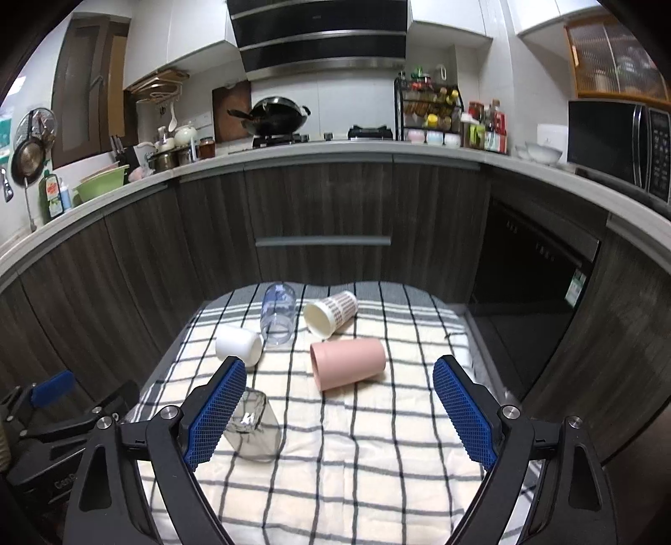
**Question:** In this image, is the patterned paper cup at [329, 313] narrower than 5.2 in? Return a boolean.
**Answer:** true

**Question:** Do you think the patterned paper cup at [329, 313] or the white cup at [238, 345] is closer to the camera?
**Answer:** The white cup is the nearer one.

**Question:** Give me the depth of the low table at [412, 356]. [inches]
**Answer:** 17.0 in.

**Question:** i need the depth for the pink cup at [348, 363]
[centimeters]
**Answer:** Roughly 35.8 cm from the viewpoint.

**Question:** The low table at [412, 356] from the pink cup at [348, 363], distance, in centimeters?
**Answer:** Looks like 13.8 cm.

